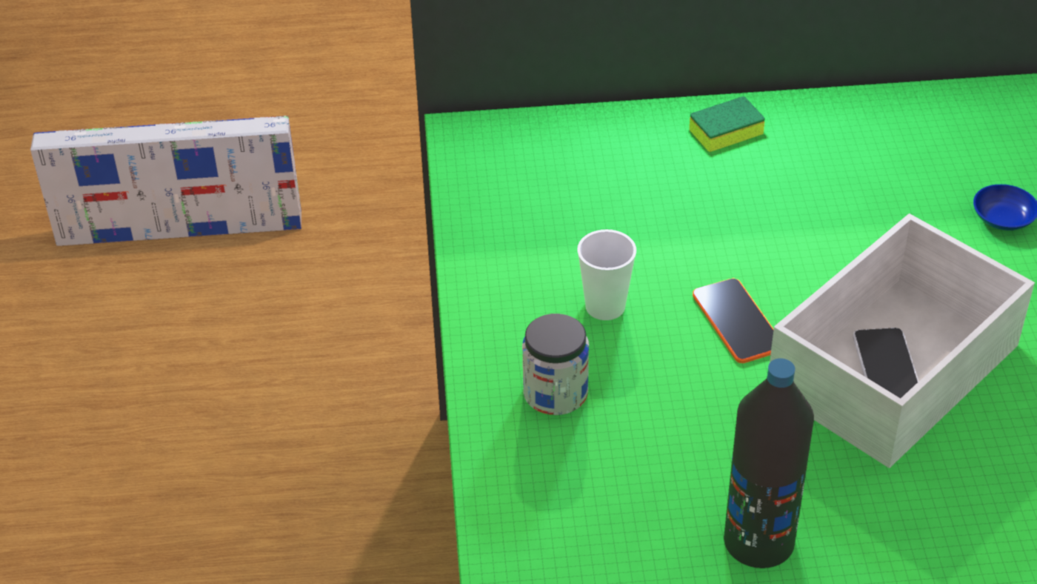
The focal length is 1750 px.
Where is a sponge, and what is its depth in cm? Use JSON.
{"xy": [727, 124], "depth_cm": 269.7}
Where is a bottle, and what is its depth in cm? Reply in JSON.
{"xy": [768, 469], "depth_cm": 200.5}
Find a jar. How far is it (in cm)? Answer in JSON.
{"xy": [555, 364], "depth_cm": 224.9}
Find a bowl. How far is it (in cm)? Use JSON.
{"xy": [1005, 207], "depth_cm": 259.3}
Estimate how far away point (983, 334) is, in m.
2.260
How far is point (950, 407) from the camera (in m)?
2.309
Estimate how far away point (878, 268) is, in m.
2.408
